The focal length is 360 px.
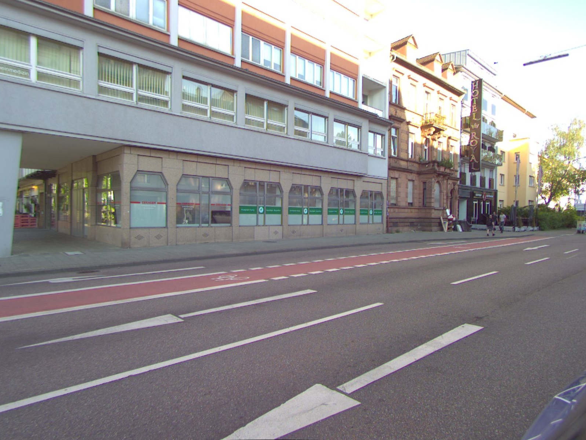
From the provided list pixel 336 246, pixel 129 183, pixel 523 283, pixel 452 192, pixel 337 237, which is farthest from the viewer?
pixel 452 192

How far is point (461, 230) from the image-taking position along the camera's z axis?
31565 millimetres

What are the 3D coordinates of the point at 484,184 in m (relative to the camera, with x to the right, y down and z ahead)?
(21.16, -3.73, 41.45)

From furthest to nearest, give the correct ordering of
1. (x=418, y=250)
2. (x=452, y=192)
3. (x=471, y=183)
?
(x=471, y=183) → (x=452, y=192) → (x=418, y=250)

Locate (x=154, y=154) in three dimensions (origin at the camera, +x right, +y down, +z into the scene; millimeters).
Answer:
(-5810, -2645, 14924)

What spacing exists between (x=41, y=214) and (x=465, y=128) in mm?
39417

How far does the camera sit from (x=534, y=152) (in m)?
48.4

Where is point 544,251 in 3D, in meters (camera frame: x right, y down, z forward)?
(10.97, 1.33, 16.49)

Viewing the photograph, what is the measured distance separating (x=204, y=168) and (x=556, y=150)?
4960 cm

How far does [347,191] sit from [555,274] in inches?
629

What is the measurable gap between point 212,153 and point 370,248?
28.0 feet

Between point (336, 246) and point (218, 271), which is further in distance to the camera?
point (336, 246)

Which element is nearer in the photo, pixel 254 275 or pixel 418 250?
pixel 254 275

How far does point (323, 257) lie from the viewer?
43.5 feet

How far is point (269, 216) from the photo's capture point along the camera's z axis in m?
19.6

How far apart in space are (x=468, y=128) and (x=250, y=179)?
2809 cm

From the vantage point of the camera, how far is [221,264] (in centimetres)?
1147

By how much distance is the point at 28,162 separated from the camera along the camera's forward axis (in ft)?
64.8

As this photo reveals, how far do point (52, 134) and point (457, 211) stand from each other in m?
34.3

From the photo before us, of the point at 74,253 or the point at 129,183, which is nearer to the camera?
the point at 74,253

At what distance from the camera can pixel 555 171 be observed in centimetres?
4926

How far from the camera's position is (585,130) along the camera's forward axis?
1787 inches

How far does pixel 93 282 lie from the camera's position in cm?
830
